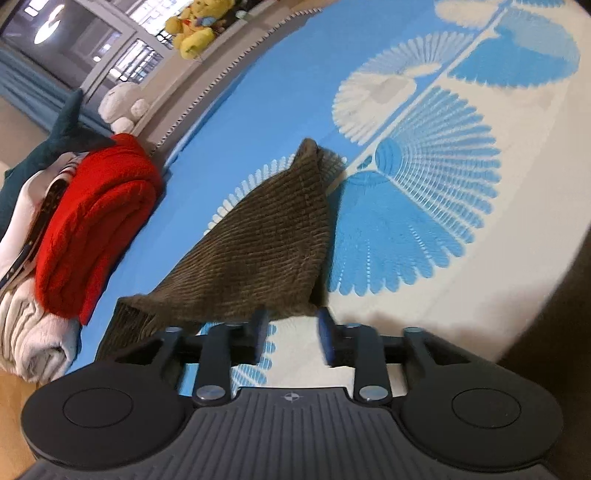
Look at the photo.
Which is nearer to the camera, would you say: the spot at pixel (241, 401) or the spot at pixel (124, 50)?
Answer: the spot at pixel (241, 401)
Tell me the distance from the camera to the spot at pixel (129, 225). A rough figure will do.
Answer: 0.65 metres
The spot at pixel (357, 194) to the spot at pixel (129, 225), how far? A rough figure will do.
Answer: 0.63 metres
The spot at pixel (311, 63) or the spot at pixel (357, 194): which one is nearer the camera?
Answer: the spot at pixel (357, 194)
